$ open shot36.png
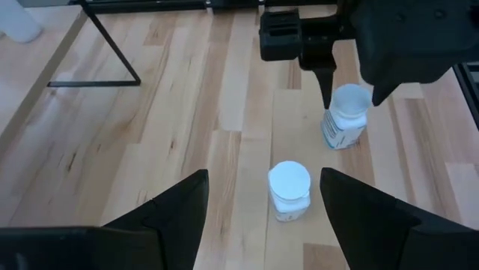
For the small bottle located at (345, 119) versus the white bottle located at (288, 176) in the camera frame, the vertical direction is up.
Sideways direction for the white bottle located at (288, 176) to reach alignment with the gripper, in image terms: left.
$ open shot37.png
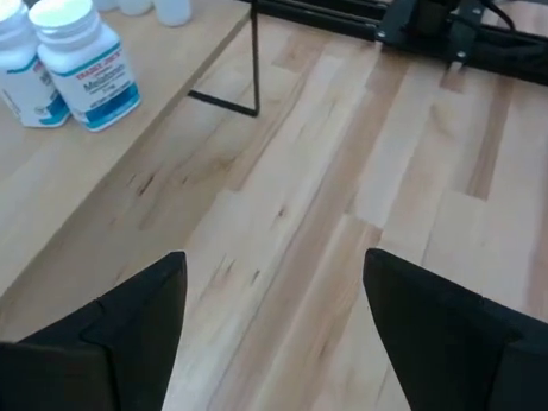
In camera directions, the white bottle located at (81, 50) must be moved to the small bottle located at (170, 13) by 3.9cm to the right, 7.5cm up and 10.5cm forward.
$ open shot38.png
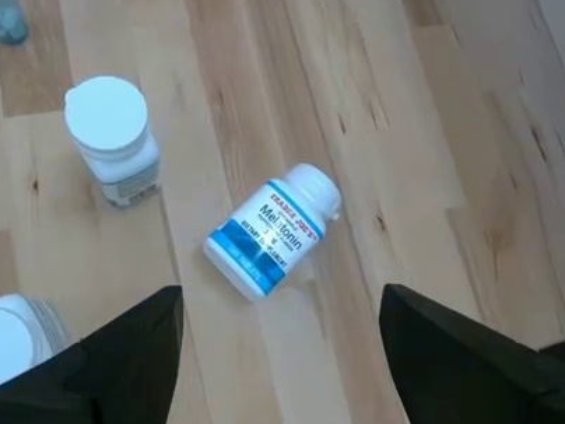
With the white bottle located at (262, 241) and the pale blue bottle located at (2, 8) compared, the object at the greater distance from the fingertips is the pale blue bottle.
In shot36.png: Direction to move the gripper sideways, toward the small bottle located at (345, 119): right.
